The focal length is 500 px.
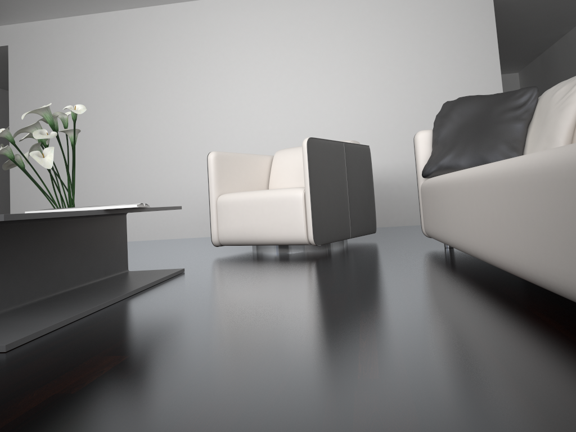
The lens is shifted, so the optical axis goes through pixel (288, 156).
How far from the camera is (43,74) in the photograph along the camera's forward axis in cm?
549

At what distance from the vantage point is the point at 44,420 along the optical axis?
0.74 meters

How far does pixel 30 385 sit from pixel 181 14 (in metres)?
4.84

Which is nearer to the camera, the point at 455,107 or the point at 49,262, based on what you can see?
the point at 49,262

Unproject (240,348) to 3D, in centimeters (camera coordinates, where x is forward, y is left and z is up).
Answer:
(104, 10, -40)

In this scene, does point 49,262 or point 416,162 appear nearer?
point 49,262

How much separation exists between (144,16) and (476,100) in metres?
3.92

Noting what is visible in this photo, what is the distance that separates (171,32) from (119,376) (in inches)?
189

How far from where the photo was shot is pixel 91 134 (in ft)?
17.5

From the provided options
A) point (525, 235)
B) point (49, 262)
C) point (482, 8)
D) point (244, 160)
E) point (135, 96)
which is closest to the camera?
point (525, 235)

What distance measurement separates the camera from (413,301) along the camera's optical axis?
1.40 metres

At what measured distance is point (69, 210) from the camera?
1.62 meters

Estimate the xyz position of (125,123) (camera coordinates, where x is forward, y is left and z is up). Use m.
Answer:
(5.29, 1.74, 0.35)

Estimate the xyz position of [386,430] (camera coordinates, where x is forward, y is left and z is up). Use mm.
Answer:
(637, -126, -353)

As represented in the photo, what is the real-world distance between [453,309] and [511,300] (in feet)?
0.59

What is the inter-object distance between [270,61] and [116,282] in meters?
3.44

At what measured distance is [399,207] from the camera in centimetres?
478

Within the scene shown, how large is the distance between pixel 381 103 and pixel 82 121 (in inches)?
125

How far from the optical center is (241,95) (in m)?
5.11

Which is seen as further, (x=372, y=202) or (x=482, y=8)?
(x=482, y=8)

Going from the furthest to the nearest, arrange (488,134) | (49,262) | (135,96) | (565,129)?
(135,96) → (488,134) → (565,129) → (49,262)

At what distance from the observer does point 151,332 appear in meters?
1.23

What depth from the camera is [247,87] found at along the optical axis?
16.8ft
